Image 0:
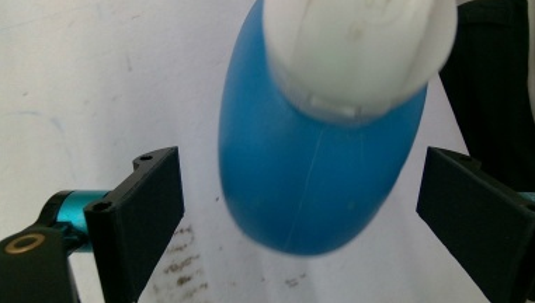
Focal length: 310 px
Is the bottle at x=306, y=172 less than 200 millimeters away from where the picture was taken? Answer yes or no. Yes
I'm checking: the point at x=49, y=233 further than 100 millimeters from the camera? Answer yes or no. No
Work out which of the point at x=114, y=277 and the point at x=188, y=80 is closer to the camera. Of the point at x=114, y=277 and the point at x=188, y=80, the shallower in depth is the point at x=114, y=277.
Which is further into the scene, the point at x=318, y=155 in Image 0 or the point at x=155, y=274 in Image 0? When the point at x=318, y=155 in Image 0 and the point at x=155, y=274 in Image 0 are compared by camera distance, the farther is the point at x=155, y=274 in Image 0.
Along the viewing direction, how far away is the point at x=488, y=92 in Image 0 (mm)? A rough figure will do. Along the camera's viewing axis, the point at x=488, y=92 in Image 0 is 360 millimeters out.
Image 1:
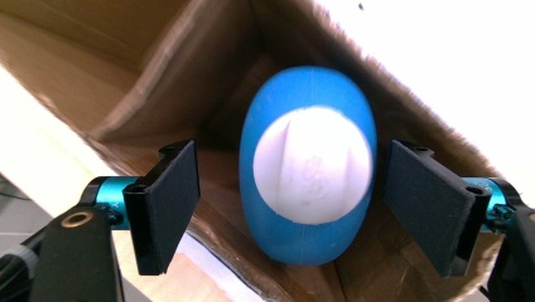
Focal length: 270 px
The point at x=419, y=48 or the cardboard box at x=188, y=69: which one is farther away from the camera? Of the point at x=419, y=48 and the cardboard box at x=188, y=69, the camera is farther from the point at x=419, y=48.
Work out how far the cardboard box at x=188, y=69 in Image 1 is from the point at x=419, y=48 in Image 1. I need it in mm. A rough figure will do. A straight line from the cardboard box at x=188, y=69 in Image 1 to the point at x=419, y=48 in Image 1 would be 216 millimeters long.
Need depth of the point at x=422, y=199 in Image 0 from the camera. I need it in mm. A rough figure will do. The point at x=422, y=199 in Image 0 appears at a camera distance of 106 millimeters.
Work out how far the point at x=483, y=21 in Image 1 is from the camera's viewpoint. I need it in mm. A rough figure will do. Looking through the camera, the point at x=483, y=21 in Image 1 is about 241 millimeters away.
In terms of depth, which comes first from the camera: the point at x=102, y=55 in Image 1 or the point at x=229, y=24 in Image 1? Measured from the camera, the closer of the point at x=102, y=55 in Image 1 and the point at x=229, y=24 in Image 1 is the point at x=229, y=24 in Image 1.
